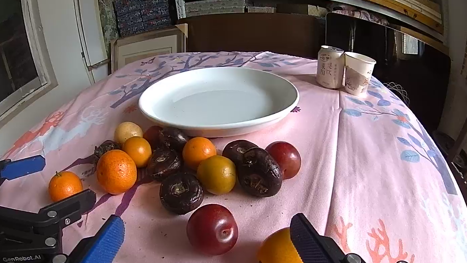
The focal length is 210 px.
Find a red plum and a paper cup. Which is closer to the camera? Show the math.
Red plum: at (212, 229), depth ≈ 13.7 cm
Paper cup: at (358, 72), depth ≈ 31.3 cm
Compare the depths: 13.7 < 31.3
Answer: red plum
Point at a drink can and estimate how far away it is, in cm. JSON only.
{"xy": [330, 66], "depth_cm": 35.3}
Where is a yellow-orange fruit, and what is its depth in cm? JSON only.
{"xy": [279, 253], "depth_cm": 11.8}
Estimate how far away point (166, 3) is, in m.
1.154
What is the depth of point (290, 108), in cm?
24.8
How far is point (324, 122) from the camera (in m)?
0.279
